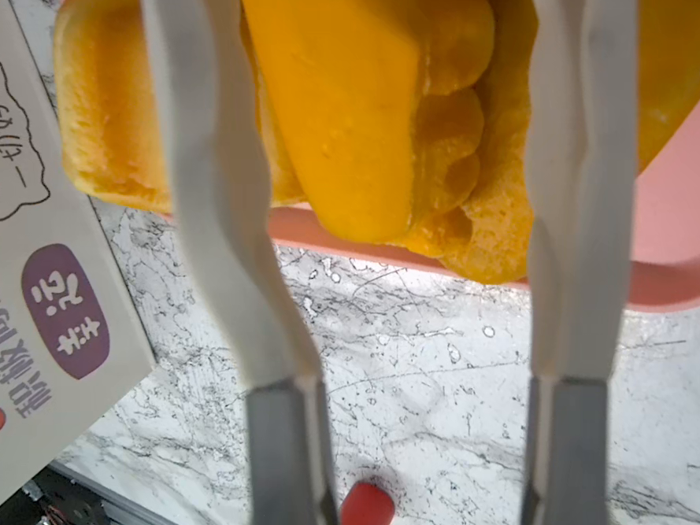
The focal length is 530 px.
What's the range from the camera to the surface at x=665, y=255 in inches? Somewhere near 6.4 inches.
Pick the nearer of the surface at x=124, y=93 and the surface at x=430, y=39. It looks like the surface at x=430, y=39 is nearer.
The surface at x=431, y=203 vs the surface at x=334, y=282: is the first one nearer the camera? yes
what is distance between the surface at x=124, y=93 and the surface at x=334, y=282
In inches, please. Approximately 5.2 inches.
how far away is the surface at x=654, y=218 from the camera in this shot
In inches, please. About 6.2 inches from the camera.
Tell me the distance from the viewpoint to the surface at x=25, y=371. In inches, please. Looks like 11.8 inches.
